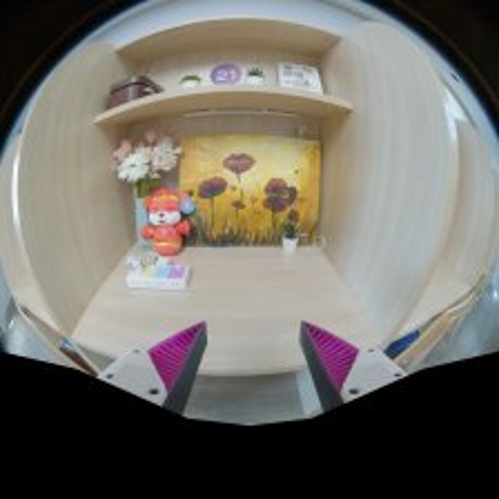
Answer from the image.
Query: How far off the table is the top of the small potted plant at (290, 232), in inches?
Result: Its top is 4.9 inches up.
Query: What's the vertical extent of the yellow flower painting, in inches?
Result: It stands 14.8 inches high.
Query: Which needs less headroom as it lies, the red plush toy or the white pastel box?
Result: The white pastel box is less tall.
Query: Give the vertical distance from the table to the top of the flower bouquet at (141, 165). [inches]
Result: Its top is 16.0 inches up.
